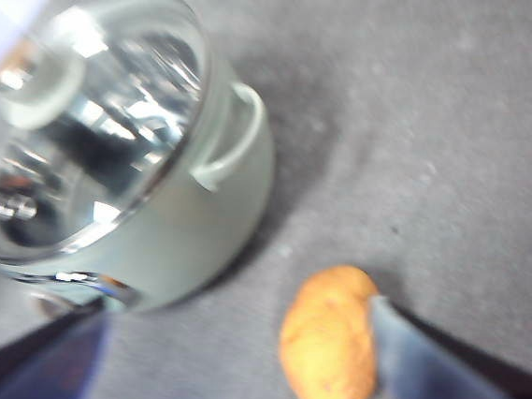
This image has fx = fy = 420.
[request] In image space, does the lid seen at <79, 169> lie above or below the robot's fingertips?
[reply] above
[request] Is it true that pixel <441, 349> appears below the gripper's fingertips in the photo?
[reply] yes
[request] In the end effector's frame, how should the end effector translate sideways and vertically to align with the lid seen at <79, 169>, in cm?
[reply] left by 15.6 centimeters / down by 2.7 centimeters
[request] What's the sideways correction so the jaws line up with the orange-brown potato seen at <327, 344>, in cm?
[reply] right by 5.3 centimeters
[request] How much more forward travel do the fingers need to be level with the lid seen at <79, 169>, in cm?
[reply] 28.9 centimeters
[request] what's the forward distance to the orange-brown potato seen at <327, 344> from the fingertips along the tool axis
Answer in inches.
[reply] 3.8 inches
